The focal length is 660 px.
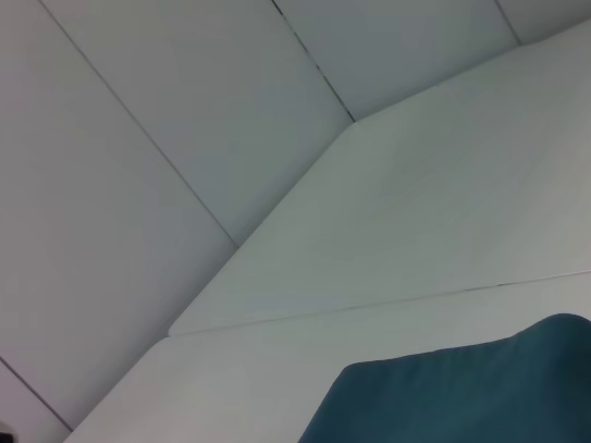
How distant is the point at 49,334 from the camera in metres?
0.930

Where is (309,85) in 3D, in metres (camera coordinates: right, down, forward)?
(0.027, -0.261, 1.257)

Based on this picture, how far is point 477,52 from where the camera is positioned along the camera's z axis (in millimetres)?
1053

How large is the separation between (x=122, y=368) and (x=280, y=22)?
2.210 ft

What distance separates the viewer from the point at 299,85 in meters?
1.244

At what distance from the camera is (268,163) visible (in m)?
1.191

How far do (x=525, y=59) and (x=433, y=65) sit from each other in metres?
0.195

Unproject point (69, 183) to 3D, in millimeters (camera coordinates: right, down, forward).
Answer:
(-329, -56, 967)

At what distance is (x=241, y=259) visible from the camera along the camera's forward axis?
3.431ft

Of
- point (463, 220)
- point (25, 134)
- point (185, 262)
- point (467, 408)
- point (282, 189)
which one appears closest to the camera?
point (467, 408)

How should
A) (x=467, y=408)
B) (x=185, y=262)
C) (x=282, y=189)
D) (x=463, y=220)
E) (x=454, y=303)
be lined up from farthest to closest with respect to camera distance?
1. (x=282, y=189)
2. (x=185, y=262)
3. (x=463, y=220)
4. (x=454, y=303)
5. (x=467, y=408)

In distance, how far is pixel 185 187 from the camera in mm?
1085

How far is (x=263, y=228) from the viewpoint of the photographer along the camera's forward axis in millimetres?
1111

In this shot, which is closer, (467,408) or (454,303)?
(467,408)

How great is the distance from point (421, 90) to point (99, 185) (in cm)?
57.3

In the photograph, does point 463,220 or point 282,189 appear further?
point 282,189

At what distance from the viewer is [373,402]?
509mm

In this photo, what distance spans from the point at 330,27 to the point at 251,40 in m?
0.143

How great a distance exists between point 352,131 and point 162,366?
0.595 meters

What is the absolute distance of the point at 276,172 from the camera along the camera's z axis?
1.202 meters

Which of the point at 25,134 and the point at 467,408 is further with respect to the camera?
the point at 25,134

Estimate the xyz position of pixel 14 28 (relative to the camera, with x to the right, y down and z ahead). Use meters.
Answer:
(-0.396, -0.272, 0.940)

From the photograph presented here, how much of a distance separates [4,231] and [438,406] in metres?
0.675
